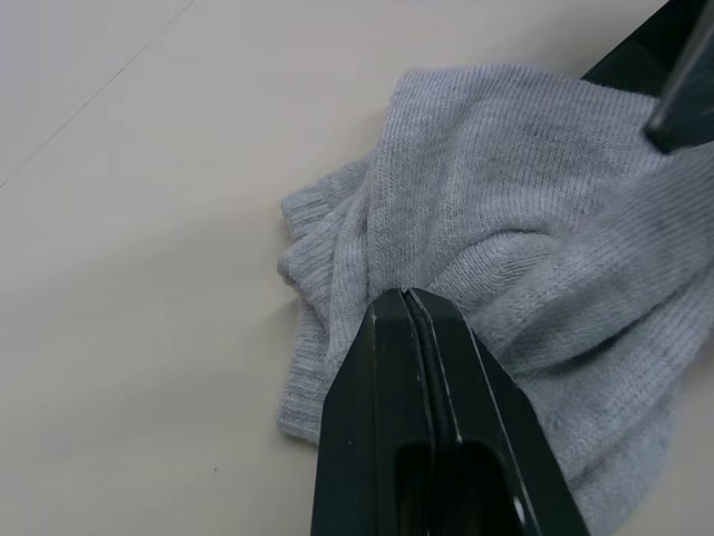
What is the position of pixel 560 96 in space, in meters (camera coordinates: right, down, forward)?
(0.050, -0.042, 0.107)

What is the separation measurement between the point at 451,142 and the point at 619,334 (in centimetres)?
5.7

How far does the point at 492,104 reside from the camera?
0.357 feet

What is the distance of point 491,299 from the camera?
8.8 centimetres

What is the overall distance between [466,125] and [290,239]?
0.181 ft

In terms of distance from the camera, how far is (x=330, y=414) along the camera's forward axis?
62 mm

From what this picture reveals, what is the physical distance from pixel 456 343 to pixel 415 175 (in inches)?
1.91

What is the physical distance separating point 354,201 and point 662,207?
65 millimetres

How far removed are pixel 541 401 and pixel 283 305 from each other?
64mm

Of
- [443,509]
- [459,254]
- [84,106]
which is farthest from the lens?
[84,106]

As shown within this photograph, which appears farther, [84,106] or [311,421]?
[84,106]

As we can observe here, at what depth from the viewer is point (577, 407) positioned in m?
0.077

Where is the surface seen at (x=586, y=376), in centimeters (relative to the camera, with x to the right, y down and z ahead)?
(4.1, 2.0, 7.9)

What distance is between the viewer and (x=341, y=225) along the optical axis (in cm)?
11.2

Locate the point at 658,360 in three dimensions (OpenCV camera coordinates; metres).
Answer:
(0.051, 0.016, 0.074)

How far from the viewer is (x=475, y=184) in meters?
0.102

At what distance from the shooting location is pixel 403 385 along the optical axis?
6.2 centimetres

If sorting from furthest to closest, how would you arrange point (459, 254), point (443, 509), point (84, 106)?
1. point (84, 106)
2. point (459, 254)
3. point (443, 509)

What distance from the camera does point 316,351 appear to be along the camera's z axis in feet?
0.344

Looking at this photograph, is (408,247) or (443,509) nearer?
(443,509)

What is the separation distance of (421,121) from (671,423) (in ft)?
0.265

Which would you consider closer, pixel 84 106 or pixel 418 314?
pixel 418 314

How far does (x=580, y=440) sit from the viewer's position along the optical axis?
0.075 meters
